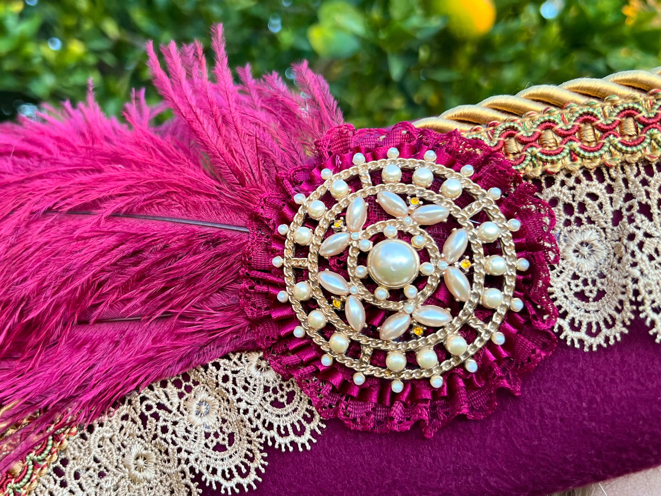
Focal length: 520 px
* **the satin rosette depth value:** 5.0 inches.
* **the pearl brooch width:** 2.5 inches.
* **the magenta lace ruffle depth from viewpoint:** 5.3 inches.
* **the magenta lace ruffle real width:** 3.1 inches.
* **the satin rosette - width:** 3.1 inches.
